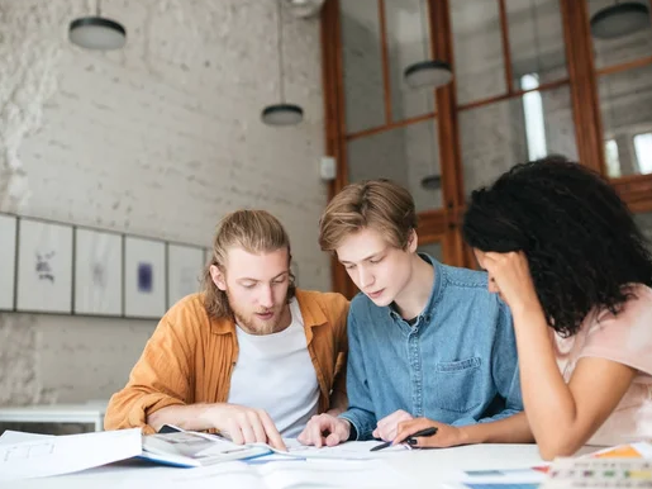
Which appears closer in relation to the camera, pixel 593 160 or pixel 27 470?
pixel 27 470

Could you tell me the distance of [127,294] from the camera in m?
4.33

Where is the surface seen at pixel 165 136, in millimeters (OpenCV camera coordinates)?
(-1135, -764, 4889)

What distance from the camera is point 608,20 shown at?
187 inches

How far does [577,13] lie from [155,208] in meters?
3.56

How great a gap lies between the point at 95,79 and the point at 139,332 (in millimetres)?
1644

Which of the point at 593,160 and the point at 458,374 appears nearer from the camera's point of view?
the point at 458,374

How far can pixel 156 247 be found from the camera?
4.59 m

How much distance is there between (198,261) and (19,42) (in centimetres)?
180

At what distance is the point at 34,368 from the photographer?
3806 millimetres

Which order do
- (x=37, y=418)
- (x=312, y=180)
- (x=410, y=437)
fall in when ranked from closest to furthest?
1. (x=410, y=437)
2. (x=37, y=418)
3. (x=312, y=180)

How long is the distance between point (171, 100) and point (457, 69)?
97.9 inches

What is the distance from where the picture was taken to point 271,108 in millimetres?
4995

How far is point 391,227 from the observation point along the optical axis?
1.80 m

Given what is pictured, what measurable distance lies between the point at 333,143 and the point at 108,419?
4901mm

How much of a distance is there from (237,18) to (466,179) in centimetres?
232

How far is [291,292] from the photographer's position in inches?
85.0

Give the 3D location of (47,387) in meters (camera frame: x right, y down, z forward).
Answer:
(-1.55, 0.80, 3.85)

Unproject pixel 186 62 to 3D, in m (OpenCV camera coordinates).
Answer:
(-1.04, -1.36, 5.18)

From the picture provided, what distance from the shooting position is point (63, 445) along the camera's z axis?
1205 mm

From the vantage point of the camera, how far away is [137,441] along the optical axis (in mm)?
1191

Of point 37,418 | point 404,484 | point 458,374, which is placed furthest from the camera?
point 37,418
